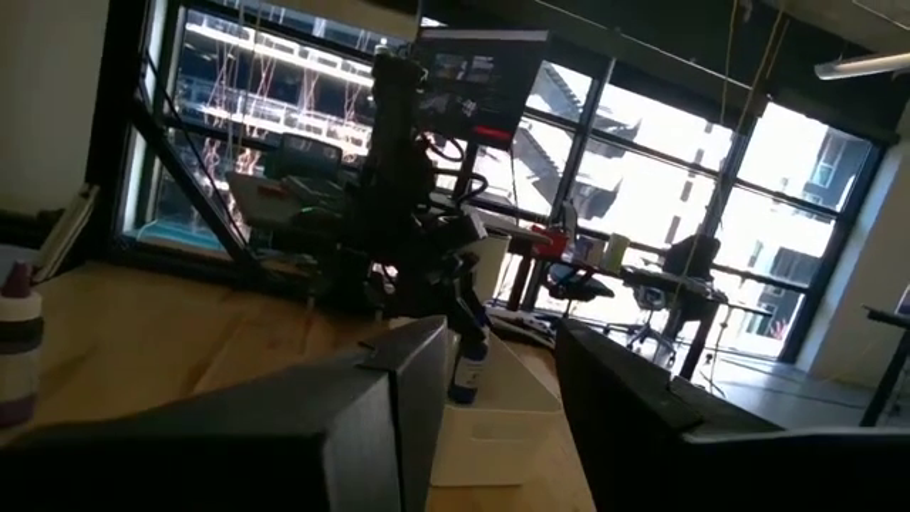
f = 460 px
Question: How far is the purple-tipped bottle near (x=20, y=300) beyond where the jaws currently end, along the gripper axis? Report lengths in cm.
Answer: 19.4

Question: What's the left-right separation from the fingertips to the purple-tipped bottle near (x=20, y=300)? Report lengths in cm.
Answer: left by 32.4

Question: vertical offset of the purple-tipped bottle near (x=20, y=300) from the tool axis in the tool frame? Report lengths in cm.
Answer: down by 8.6

